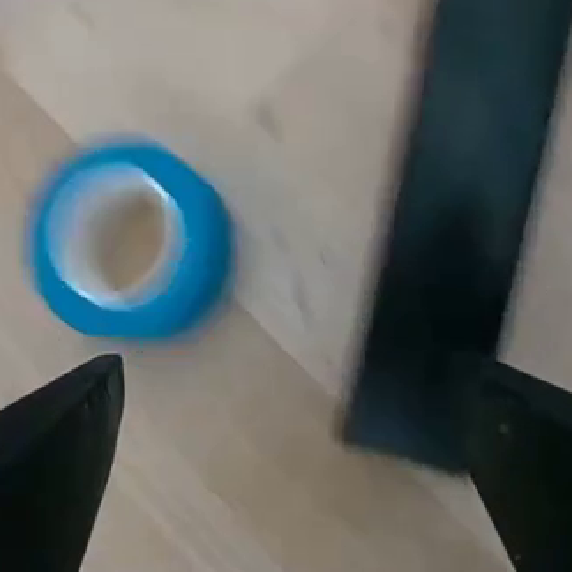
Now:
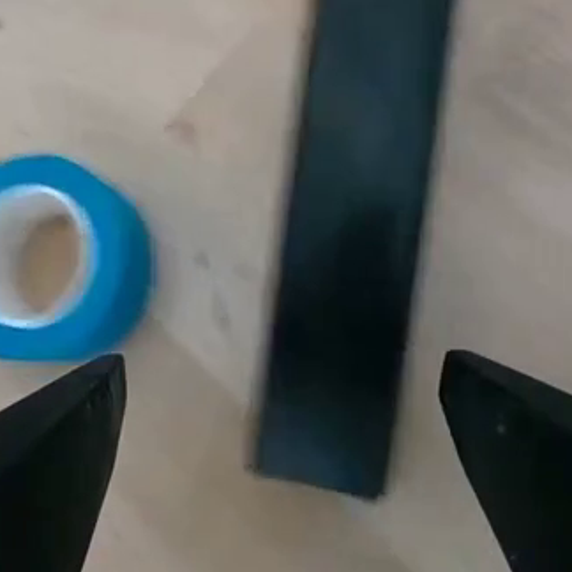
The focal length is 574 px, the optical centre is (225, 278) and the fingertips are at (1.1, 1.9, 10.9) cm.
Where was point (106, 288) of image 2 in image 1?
[189, 271]
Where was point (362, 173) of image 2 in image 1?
[468, 168]
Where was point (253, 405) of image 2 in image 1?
[343, 383]
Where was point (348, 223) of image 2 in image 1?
[445, 210]
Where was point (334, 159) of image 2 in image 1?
[441, 155]
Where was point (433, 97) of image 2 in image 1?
[550, 97]
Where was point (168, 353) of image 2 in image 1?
[248, 334]
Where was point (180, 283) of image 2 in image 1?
[260, 267]
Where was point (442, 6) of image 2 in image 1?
[569, 5]
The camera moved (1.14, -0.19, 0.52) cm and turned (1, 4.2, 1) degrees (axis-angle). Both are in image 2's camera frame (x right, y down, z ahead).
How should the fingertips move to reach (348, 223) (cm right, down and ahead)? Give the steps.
Match in image 1: (445, 210)
Lens distortion: small
Without the rotation = (445, 210) rotated by (-1, -4.2, -1) degrees = (397, 218)
Parallax in x = 397 - 348 = 49 px
Pixels from centre = 397 - 225 = 172 px
Depth = (focal length × move right - pixels from centre × move ahead) / parallax = (574 × 1.14 - 172 × 0.52) / 49 = (654.36 - 89.44) / 49 = 564.92 / 49 = 11.5 cm
Right of the camera = (x - centre x) × depth / focal length = (348 - 225) × 11.5 / 574 = 2.5 cm
Down from the camera = (y - centre y) × depth / focal length = (223 - 278) × 11.5 / 574 = -1.1 cm
From the fingertips = (right, down, depth) - fingertips = (2.5, -1.1, 11.5) - (1.1, 1.9, 10.9) = (1.4, -3.0, 0.6) cm
Between the fingers? no
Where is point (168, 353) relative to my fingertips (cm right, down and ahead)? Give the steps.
Match in image 1: (248, 334)
Lens distortion: small
Without the rotation = (248, 334) rotated by (-1, -4.2, -1) degrees = (207, 344)
Parallax in x = 207 - 168 = 39 px
Pixels from centre = 207 - 225 = -18 px
Depth = (focal length × move right - pixels from centre × move ahead) / parallax = (574 × 1.14 - (-18) × 0.52) / 39 = (654.36 - (-9.36)) / 39 = 663.72 / 39 = 17.0 cm
Right of the camera = (x - centre x) × depth / focal length = (168 - 225) × 17.0 / 574 = -1.7 cm
Down from the camera = (y - centre y) × depth / focal length = (353 - 278) × 17.0 / 574 = 2.2 cm
From the fingertips = (right, down, depth) - fingertips = (-1.7, 2.2, 17.0) - (1.1, 1.9, 10.9) = (-2.8, 0.3, 6.1) cm
Between the fingers? no
